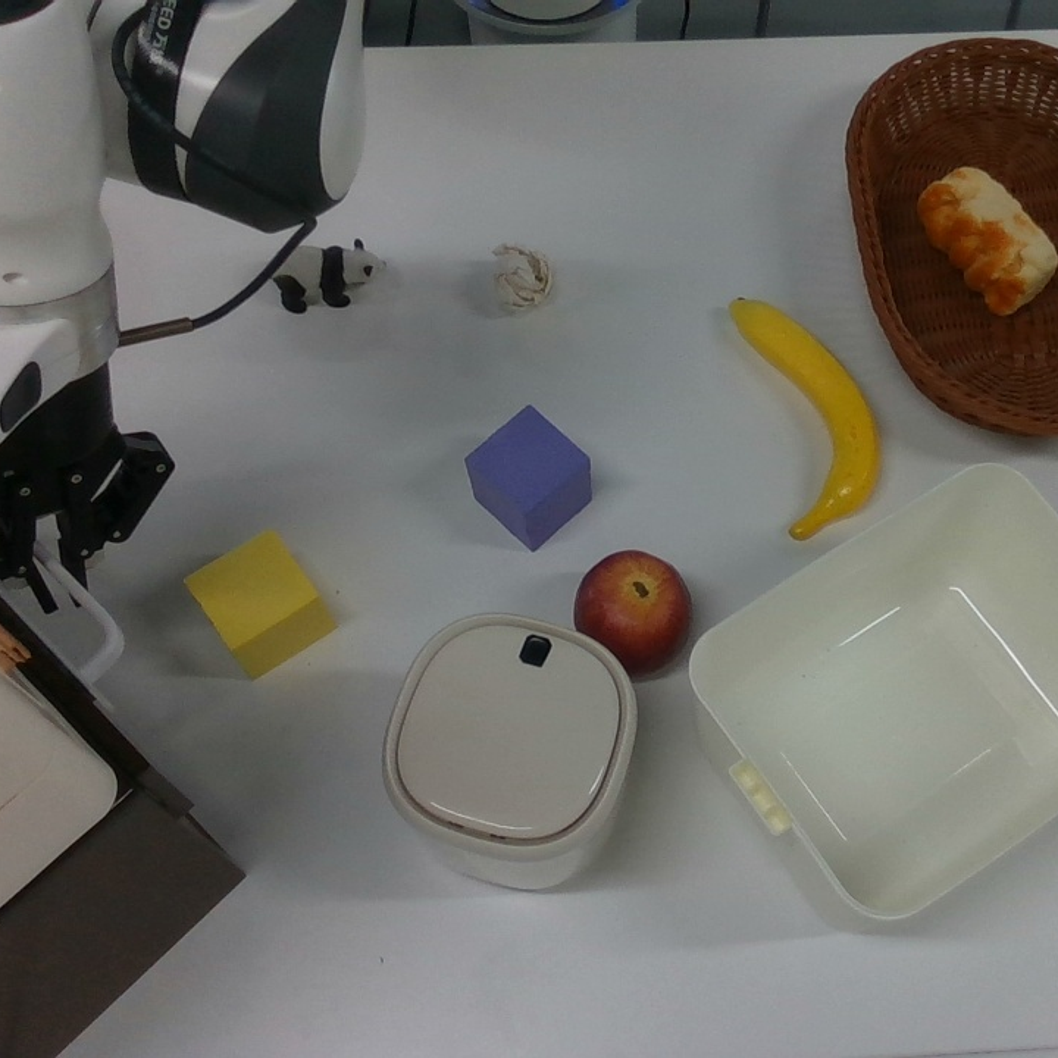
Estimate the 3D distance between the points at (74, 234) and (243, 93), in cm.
9.5
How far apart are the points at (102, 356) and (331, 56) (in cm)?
17.5
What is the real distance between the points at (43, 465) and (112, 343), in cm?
7.0
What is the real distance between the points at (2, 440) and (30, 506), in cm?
11.3
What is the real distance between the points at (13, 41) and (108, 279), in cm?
12.4
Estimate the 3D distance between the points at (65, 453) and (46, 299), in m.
0.096
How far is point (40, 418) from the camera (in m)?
0.615
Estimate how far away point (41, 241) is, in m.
0.551
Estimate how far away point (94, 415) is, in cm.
63.9
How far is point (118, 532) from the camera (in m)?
0.722
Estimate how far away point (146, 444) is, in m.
0.712
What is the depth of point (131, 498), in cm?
71.4
